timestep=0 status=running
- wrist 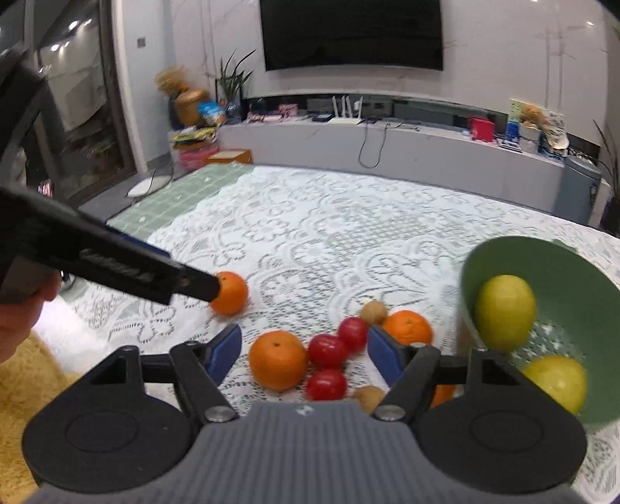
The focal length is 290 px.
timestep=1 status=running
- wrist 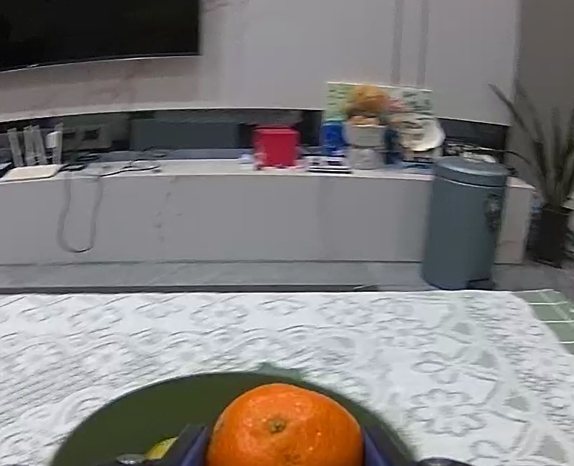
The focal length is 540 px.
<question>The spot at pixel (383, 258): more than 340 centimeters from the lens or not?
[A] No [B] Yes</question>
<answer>[A]</answer>
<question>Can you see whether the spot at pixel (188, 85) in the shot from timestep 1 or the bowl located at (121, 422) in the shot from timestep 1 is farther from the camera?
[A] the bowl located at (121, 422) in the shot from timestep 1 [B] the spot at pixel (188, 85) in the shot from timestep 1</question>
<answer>[B]</answer>
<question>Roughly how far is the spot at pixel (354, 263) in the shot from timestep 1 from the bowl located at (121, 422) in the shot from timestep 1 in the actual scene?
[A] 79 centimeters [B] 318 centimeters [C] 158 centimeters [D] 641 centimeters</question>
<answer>[C]</answer>
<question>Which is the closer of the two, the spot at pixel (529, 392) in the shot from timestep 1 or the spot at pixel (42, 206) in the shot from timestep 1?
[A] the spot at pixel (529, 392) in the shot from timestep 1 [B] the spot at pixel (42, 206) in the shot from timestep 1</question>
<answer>[A]</answer>
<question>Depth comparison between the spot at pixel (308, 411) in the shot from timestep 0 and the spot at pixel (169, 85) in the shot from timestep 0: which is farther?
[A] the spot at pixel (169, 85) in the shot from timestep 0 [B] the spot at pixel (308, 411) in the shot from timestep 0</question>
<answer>[A]</answer>
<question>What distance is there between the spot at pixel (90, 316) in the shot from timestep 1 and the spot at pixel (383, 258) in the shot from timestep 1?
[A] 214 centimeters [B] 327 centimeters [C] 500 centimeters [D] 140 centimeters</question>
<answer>[D]</answer>
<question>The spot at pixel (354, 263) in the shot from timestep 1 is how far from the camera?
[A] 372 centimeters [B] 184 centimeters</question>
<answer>[B]</answer>
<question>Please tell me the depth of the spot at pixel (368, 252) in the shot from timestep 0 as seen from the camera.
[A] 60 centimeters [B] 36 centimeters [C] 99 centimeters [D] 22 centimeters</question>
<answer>[B]</answer>
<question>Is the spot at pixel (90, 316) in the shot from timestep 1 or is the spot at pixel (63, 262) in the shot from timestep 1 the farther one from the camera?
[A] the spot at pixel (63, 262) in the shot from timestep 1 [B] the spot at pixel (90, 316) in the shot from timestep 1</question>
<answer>[A]</answer>
